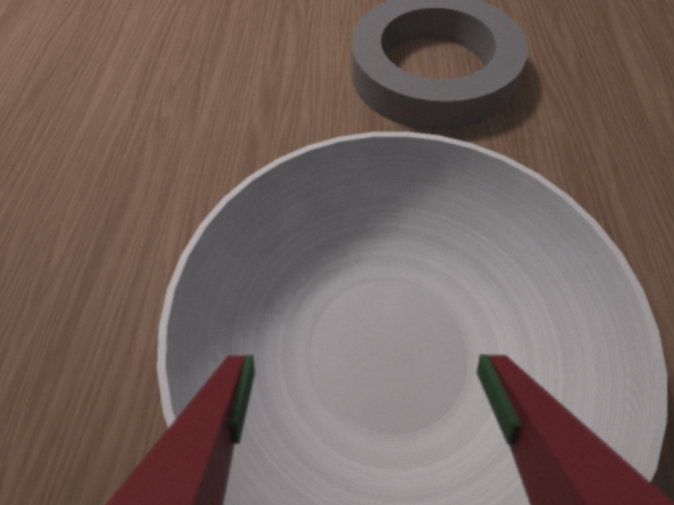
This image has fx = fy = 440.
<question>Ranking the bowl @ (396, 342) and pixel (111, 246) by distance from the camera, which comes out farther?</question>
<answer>pixel (111, 246)</answer>
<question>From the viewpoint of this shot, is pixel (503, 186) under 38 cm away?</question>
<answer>yes</answer>
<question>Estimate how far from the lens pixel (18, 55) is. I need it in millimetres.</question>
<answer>334 mm</answer>
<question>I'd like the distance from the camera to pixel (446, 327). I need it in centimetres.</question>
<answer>21.5 cm</answer>
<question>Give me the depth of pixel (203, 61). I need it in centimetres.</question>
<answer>32.6 cm</answer>
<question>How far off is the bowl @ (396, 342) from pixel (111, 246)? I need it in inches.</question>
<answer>6.6 in</answer>
